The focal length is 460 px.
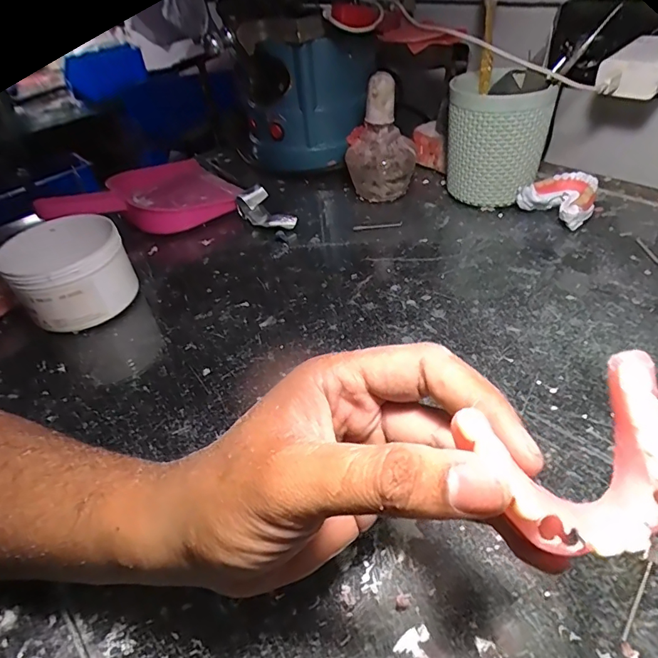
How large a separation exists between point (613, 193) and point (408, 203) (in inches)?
8.14

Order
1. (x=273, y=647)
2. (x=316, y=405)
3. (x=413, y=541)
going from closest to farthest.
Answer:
1. (x=316, y=405)
2. (x=273, y=647)
3. (x=413, y=541)

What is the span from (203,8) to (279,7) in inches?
12.56

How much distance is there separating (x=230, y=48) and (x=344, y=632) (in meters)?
0.50

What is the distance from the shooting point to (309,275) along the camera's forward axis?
16.12 inches

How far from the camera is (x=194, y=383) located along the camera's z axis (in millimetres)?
327

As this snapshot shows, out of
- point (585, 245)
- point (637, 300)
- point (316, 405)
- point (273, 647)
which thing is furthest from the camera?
point (585, 245)

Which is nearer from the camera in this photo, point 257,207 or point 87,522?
point 87,522

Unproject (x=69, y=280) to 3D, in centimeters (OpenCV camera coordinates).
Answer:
(-19.9, -3.7, 35.4)

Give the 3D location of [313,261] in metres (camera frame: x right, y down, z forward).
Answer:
(-0.015, -0.063, 0.428)

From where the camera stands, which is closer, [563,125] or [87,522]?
[87,522]

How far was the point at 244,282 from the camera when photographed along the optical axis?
1.362 feet

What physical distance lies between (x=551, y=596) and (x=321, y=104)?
49.5 centimetres

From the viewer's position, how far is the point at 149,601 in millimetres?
221

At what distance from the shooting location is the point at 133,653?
206mm

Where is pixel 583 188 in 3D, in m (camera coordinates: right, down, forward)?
(0.237, -0.131, 0.431)

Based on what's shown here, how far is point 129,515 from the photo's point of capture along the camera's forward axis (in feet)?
0.57

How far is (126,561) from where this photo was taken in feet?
0.57

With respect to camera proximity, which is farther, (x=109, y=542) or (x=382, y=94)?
(x=382, y=94)

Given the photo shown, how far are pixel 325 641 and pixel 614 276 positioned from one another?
338mm

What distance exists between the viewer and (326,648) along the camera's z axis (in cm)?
19.9

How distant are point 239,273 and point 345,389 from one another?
0.28 m

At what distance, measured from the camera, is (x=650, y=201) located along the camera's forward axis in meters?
0.46
